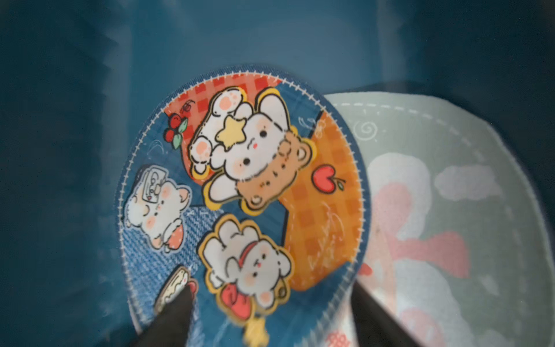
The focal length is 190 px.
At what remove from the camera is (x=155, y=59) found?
0.16 metres

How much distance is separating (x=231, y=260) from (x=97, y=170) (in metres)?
0.12

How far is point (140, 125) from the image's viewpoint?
0.16m

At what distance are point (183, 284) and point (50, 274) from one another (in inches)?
3.16

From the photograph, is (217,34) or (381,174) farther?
(217,34)

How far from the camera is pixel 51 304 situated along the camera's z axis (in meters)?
0.12

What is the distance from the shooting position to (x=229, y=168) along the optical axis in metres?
0.13

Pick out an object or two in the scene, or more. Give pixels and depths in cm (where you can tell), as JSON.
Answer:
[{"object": "storage box", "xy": [270, 36], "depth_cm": 14.5}, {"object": "pale green coaster", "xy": [480, 135]}]

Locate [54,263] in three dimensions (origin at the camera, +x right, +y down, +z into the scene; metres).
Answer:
(-0.137, 0.050, 0.121)

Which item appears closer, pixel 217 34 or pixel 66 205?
pixel 66 205

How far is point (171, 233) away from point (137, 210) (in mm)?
34

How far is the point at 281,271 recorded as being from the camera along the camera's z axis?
117 mm

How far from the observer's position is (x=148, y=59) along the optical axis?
0.528 feet

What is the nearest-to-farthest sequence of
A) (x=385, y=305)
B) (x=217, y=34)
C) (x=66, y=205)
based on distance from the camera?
(x=385, y=305) < (x=66, y=205) < (x=217, y=34)

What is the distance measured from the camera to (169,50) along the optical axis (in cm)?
15.9

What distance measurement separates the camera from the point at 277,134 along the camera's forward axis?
12.7cm

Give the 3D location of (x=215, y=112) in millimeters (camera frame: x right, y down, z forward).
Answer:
(-41, -43, 138)

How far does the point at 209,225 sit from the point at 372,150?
11.1 cm
